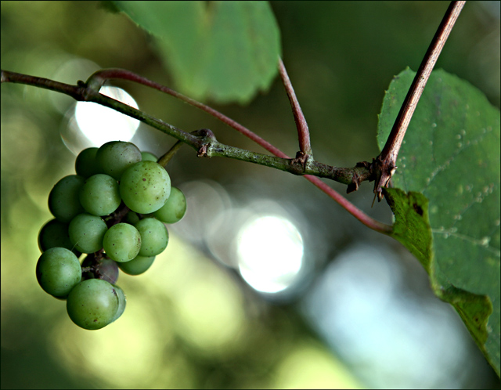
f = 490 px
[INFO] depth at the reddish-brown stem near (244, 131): 12 cm
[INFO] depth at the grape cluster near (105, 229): 11 cm
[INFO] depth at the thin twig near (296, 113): 11 cm
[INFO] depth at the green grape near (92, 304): 10 cm
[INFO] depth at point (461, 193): 15 cm
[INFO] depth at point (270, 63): 8 cm
